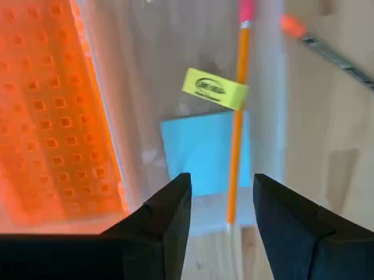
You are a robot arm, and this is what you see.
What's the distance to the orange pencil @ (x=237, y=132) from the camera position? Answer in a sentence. The orange pencil @ (x=237, y=132) sits 215 mm from the camera.
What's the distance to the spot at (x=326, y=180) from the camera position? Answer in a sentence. The spot at (x=326, y=180) sits 255 mm from the camera.
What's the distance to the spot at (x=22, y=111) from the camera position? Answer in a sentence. The spot at (x=22, y=111) sits 221 mm from the camera.
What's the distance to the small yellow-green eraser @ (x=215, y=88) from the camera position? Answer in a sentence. The small yellow-green eraser @ (x=215, y=88) sits 198 mm from the camera.
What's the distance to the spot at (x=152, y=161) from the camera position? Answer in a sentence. The spot at (x=152, y=161) sits 240 mm from the camera.
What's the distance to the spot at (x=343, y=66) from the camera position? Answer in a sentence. The spot at (x=343, y=66) sits 216 mm from the camera.
